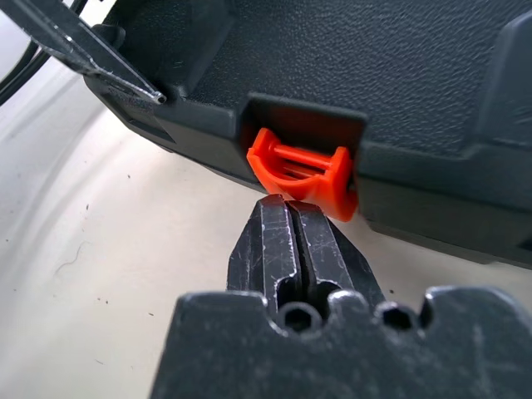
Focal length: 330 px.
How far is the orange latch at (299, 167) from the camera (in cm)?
9.3
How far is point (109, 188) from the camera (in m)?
0.18
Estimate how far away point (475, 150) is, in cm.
6.4
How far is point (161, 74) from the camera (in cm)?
10.7
